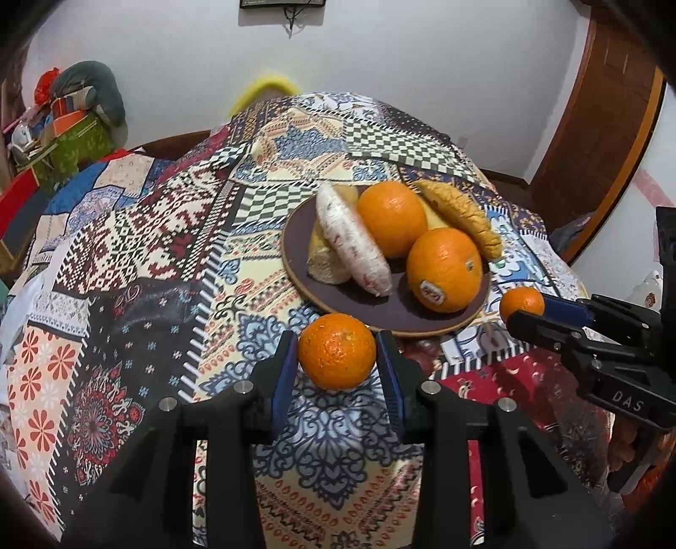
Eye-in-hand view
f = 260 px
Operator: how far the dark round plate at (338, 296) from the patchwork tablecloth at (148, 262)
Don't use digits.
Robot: Sixteen centimetres.
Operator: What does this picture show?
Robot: A black gripper holds a small orange fruit in front of a plate of food on a patchwork cloth, with a second gripper at the right.
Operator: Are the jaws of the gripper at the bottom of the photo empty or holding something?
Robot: Holding something
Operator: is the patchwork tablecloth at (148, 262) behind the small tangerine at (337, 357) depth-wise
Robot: Yes.
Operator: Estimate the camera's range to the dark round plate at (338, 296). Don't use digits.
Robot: Nineteen centimetres.
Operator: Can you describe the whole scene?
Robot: A surface covered with a colourful patchwork cloth holds a dark round plate of oranges and other food items. Two black grippers, one at the bottom and one at the right, each have a small orange fruit at their jaws. Behind them are a pale wall, a brown door on the right and a pile of assorted things on the left.
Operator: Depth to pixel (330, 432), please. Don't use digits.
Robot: Thirteen centimetres.
